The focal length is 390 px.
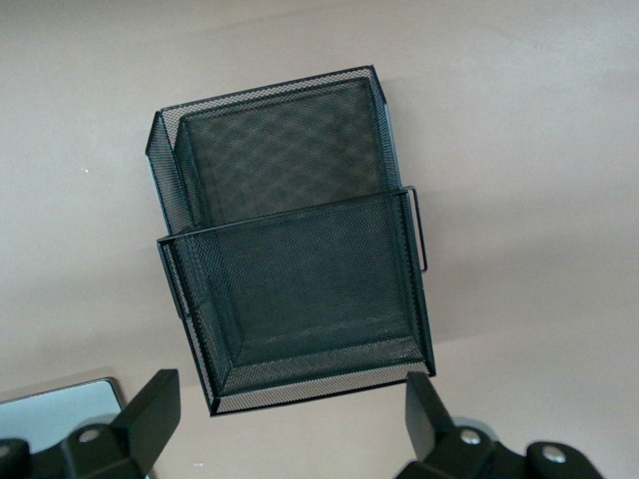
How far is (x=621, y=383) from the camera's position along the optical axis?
22.51 inches

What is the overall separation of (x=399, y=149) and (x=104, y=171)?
39.2 cm

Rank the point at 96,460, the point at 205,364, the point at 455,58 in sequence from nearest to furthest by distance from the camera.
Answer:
the point at 96,460 → the point at 205,364 → the point at 455,58

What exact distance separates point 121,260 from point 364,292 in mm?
343

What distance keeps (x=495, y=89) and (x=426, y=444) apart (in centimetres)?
48.7

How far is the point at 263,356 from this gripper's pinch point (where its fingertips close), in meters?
0.383

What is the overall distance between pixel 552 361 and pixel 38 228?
758 mm

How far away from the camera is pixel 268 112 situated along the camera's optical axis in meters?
0.494

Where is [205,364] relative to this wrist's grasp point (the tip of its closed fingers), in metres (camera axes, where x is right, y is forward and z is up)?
(-0.115, 0.250, -0.073)

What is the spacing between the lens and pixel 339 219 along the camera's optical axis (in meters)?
0.522

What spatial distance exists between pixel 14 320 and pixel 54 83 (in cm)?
34.1

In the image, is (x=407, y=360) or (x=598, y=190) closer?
(x=407, y=360)

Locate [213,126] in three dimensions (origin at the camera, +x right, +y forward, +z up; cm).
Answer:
(-14.0, 49.7, 14.8)

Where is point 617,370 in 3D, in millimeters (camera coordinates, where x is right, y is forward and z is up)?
(438, 568, -192)

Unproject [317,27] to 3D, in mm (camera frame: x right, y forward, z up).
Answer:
(-6, 475, 264)

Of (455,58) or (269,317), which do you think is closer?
(455,58)

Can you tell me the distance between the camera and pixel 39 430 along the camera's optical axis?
23.11 inches

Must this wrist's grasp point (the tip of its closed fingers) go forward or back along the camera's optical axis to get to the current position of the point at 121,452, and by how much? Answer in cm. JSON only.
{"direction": "back", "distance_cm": 5.9}

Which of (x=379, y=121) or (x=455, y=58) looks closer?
(x=379, y=121)

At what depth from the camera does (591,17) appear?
0.471 m

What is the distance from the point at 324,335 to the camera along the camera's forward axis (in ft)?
1.801

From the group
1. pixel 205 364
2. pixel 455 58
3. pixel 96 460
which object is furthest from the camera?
pixel 455 58

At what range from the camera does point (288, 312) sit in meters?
0.548

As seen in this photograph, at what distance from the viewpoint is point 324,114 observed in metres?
0.495

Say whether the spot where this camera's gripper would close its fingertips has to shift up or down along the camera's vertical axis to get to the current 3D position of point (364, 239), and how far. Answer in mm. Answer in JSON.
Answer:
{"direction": "up", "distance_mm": 63}

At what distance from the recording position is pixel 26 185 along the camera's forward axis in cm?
51.5

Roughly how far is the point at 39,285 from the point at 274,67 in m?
0.447
